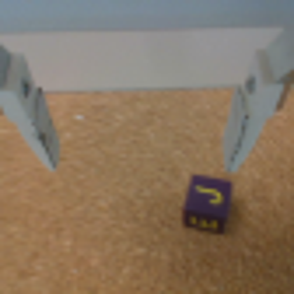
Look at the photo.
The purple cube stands 3.4cm high.
